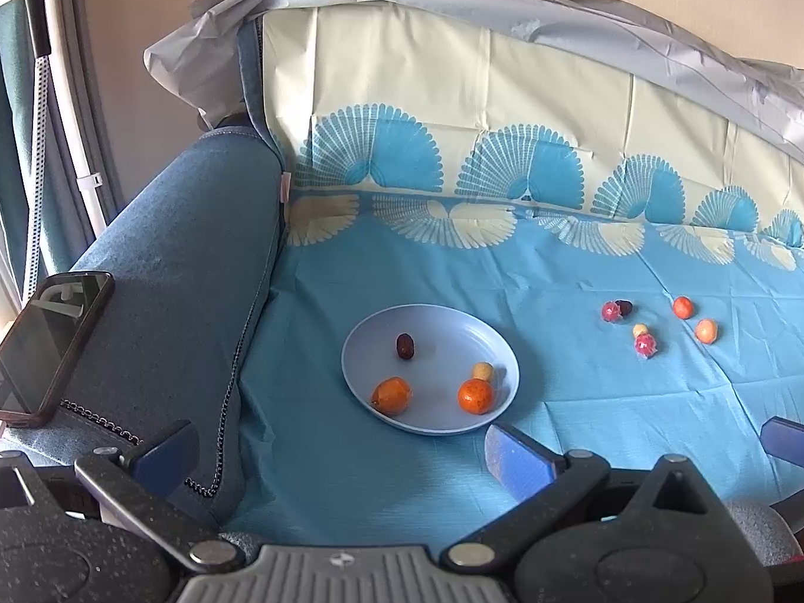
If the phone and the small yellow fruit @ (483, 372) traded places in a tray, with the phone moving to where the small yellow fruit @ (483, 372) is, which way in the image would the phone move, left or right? right
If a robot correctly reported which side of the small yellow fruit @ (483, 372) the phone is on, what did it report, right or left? left
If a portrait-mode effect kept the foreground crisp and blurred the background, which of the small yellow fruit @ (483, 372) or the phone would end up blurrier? the small yellow fruit
